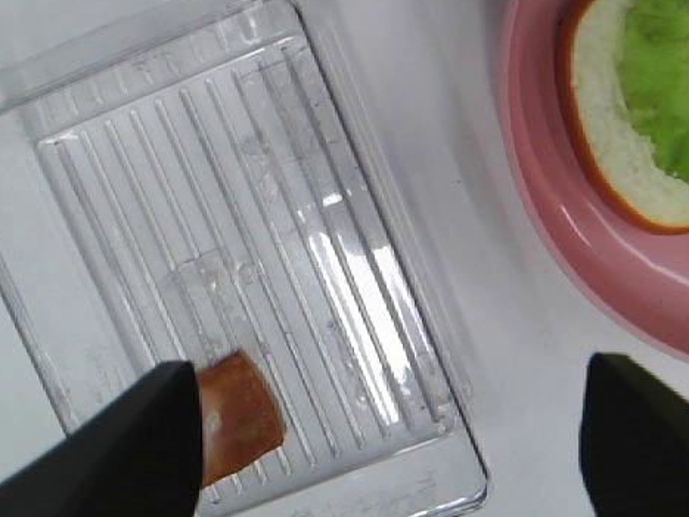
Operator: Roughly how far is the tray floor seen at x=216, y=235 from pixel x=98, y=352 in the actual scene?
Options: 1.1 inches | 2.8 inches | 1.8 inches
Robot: 2.8 inches
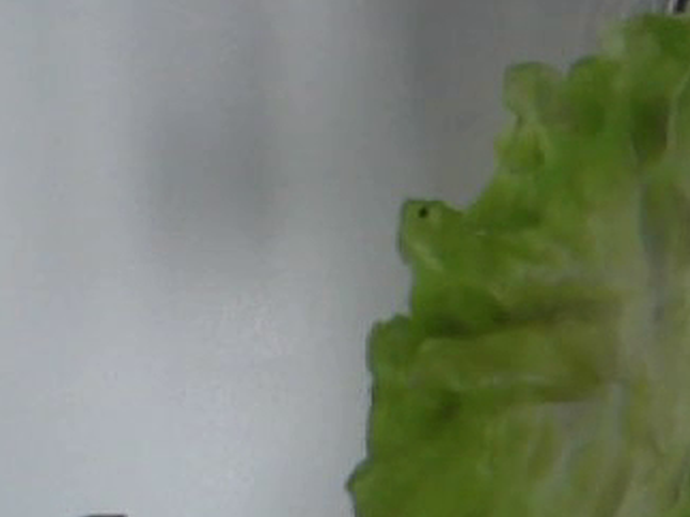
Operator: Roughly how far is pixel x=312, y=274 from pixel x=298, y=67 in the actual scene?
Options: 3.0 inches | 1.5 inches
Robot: 1.5 inches
